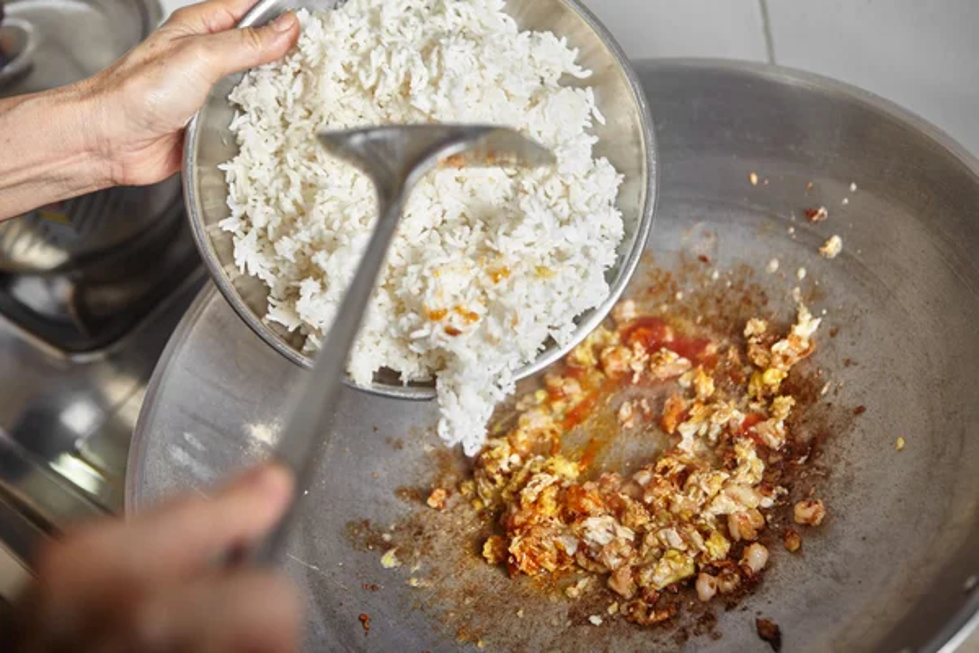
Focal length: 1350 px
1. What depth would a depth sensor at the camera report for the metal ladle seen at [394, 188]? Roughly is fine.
57 centimetres
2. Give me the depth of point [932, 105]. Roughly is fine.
76 centimetres
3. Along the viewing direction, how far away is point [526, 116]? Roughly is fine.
64 centimetres
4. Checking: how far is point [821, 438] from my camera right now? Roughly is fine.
67 centimetres
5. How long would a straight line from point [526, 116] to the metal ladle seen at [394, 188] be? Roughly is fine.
10 centimetres
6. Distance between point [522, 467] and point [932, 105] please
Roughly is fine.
31 centimetres
